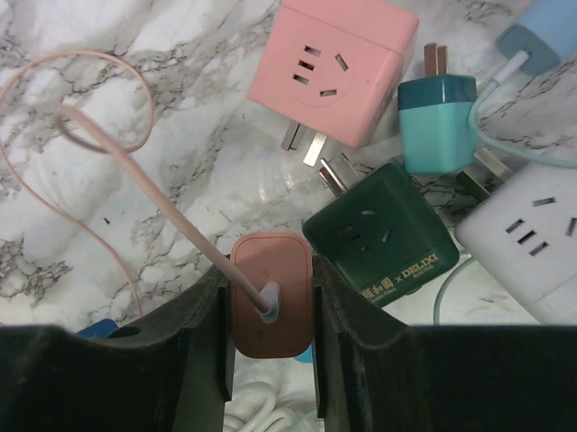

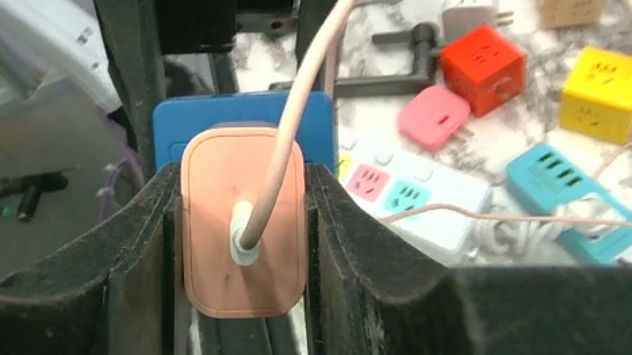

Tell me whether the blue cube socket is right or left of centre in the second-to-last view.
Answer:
right
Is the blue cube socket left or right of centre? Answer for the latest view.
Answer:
left
